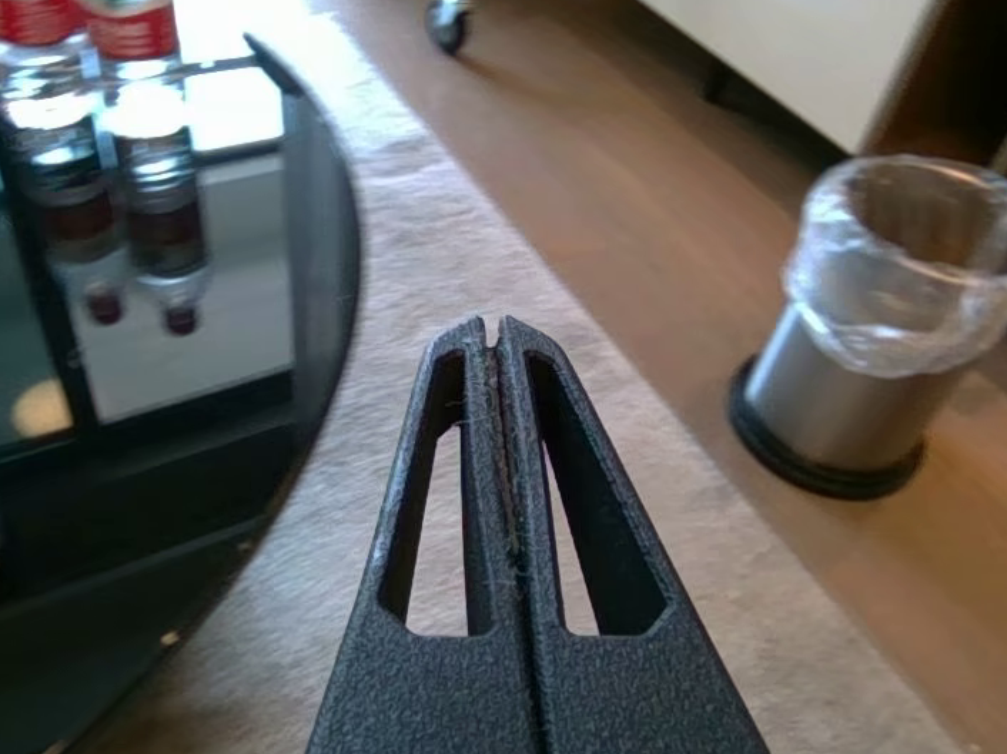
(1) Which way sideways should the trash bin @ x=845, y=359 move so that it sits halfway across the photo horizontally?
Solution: Left.
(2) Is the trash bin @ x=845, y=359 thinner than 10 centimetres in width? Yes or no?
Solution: No.
